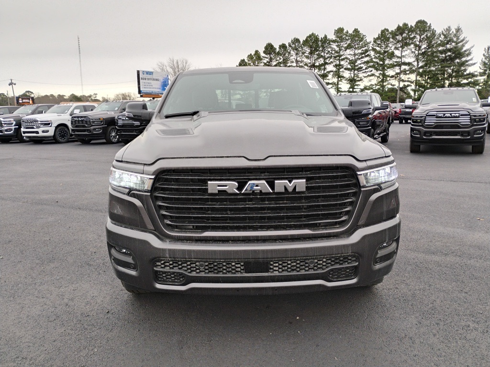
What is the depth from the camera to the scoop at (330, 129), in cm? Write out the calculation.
Edge pixels: (314, 129), (347, 129)
Physical size across the line of sight ≈ 29.0 cm
Size in the image = 347 - 314 = 33 px
Focal length ≈ 400 px
Depth = focal length * physical size / size in the image = 400 * 29.0 / 33 = 351.5 cm
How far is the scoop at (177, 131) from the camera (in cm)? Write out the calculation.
Edge pixels: (157, 132), (193, 132)
Physical size across the line of sight ≈ 30.8 cm
Size in the image = 193 - 157 = 36 px
Depth = focal length * physical size / size in the image = 400 * 30.8 / 36 = 342.2 cm
